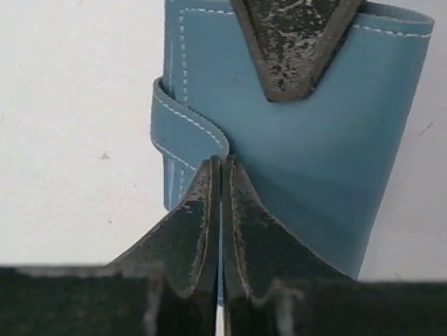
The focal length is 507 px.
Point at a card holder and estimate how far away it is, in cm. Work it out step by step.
Pixel: (322, 151)
Opposite edges: (152, 86), (397, 147)
Size in the image = sqrt((397 - 152)**2 + (147 - 86)**2) = 252 px
True size ~ 7.9 cm
Depth = focal length * true size / size in the image = 507 * 7.9 / 252 = 15.9 cm
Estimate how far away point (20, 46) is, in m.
0.274
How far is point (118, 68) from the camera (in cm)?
28.5
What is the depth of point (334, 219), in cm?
15.7
